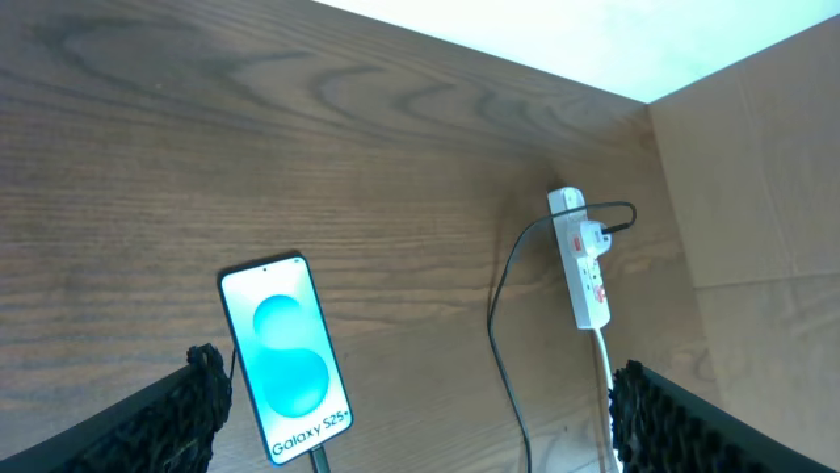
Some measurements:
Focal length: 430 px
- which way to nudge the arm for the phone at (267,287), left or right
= left
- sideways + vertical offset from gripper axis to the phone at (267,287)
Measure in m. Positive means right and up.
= [-0.129, -0.120]
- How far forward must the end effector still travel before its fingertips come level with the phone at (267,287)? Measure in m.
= 0.227
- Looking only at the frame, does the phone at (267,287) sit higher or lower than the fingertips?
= higher
